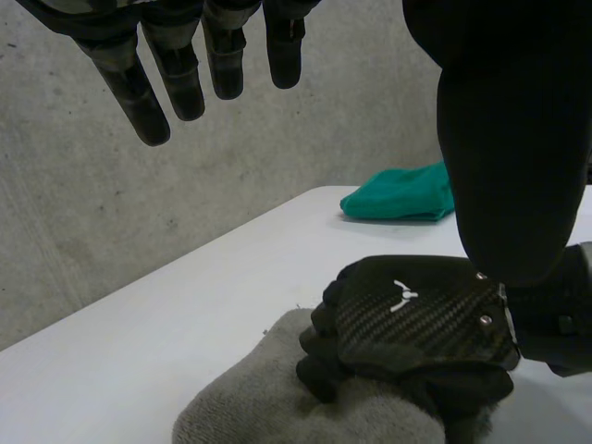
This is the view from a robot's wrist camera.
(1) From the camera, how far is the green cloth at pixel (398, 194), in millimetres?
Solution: Looks like 618 mm.
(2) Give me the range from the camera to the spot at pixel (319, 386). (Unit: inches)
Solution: Roughly 8.8 in from the viewpoint.
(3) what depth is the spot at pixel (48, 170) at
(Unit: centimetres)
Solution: It's about 58.7 cm away.
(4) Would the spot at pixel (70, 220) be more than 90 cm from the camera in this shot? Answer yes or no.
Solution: No.
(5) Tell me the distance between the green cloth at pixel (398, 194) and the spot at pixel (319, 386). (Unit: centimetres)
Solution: 45.2 cm
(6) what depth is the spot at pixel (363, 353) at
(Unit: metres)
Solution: I'd say 0.200 m.
